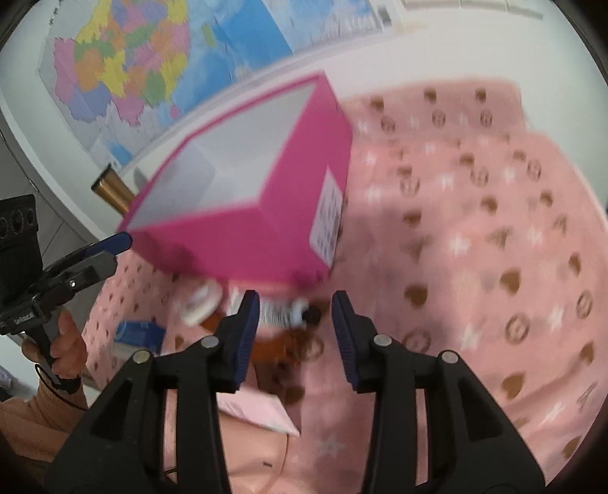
**Question:** what depth is the point at [412, 260] at
(A) 16.8 cm
(B) 27.9 cm
**Answer:** A

**Question:** what depth is the point at [426, 362] at
(A) 2.9 cm
(B) 6.4 cm
**Answer:** B

**Question:** what depth is the point at [459, 270] at
(A) 14.3 cm
(B) 32.1 cm
(C) 21.4 cm
**Answer:** A

